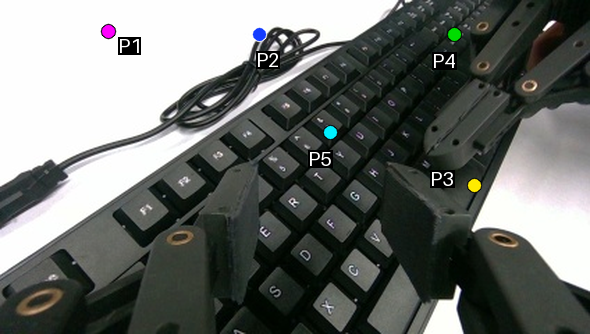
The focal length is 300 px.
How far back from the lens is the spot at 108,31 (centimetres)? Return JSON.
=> {"estimate_cm": 20.0}
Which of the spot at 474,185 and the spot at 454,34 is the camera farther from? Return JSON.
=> {"estimate": "spot at 454,34"}
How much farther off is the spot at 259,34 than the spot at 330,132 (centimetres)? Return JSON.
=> {"estimate_cm": 7.0}
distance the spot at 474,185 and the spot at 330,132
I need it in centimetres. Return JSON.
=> {"estimate_cm": 8.7}
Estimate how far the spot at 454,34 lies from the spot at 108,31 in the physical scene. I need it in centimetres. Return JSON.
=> {"estimate_cm": 26.5}
